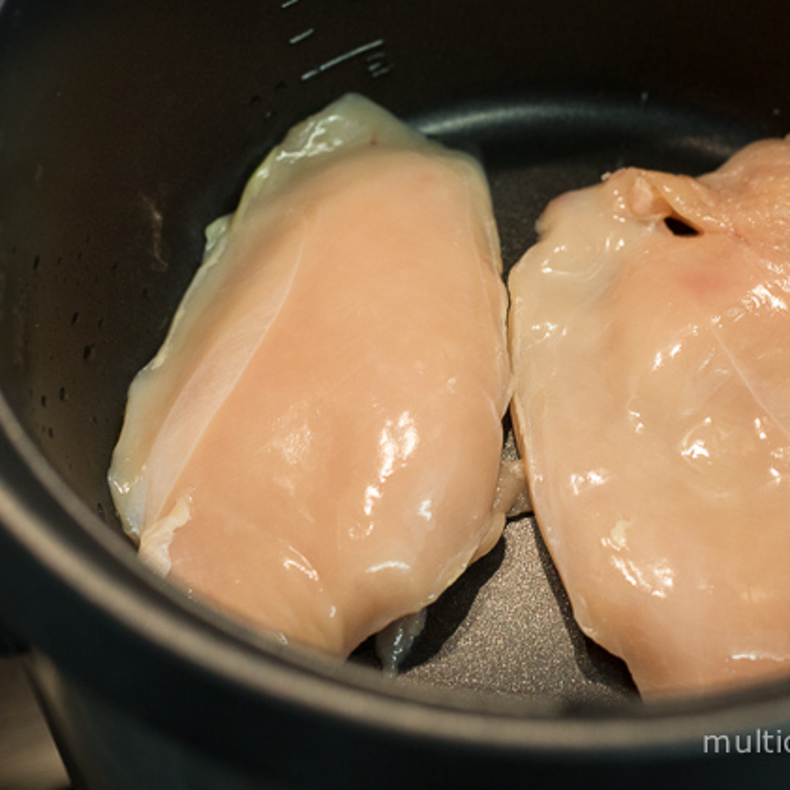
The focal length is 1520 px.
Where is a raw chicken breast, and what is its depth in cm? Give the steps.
Position in the image: (329, 389)
Edge pixels: (265, 629), (400, 122)
Size in pixels = √((400 - 265)² + (629 - 122)²) = 525 px
True size ≈ 15.3 cm
Depth = focal length · true size / size in pixels = 1520 · 15.3 / 525 = 44.3 cm
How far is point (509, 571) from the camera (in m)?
0.463
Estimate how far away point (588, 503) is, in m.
0.437
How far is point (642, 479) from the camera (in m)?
0.438
